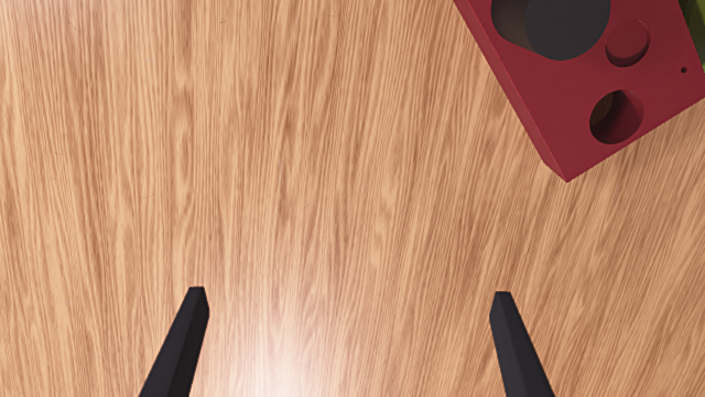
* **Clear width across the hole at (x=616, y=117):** 41 millimeters
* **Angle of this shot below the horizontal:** 65°
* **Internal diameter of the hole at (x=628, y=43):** 32 millimeters
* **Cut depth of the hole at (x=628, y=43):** 4 millimeters
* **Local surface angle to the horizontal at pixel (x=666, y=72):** 0°
